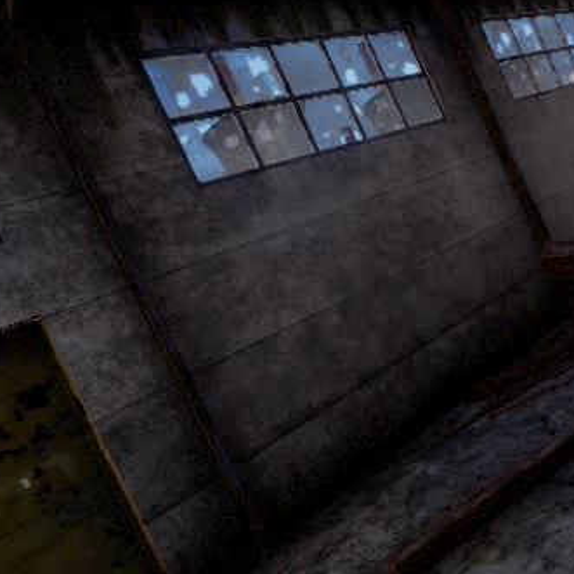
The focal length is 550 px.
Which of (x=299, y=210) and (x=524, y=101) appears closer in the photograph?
(x=299, y=210)

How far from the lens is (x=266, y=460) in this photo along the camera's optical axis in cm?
768

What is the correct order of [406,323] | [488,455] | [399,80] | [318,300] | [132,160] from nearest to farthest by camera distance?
[488,455] → [132,160] → [318,300] → [406,323] → [399,80]

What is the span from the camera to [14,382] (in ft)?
22.8

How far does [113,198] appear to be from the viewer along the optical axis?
25.1ft

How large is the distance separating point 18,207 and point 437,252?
6.44 m

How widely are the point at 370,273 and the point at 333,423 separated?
2.52 meters

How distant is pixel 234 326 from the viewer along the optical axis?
7926 mm

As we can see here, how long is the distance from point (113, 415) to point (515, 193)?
8.80m

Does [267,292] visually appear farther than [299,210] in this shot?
No

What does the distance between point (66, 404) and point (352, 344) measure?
392cm

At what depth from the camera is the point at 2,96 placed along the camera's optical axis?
738 centimetres

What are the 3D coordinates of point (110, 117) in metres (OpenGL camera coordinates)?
(-2.24, 2.25, -7.87)

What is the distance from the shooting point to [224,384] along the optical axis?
7684 mm

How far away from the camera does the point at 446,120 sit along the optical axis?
10.8 metres

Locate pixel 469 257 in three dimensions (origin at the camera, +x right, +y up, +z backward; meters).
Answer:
(3.52, 0.57, -10.19)

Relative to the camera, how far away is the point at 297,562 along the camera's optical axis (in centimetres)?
667

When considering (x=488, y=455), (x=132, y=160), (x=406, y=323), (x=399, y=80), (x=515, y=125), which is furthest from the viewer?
(x=515, y=125)

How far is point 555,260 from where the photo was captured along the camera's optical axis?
4335 mm

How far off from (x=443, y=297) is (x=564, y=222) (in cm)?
442

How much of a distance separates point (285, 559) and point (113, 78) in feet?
21.8

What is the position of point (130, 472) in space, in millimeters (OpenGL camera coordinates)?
(-1751, -2173, -6989)

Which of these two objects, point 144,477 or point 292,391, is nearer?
point 144,477
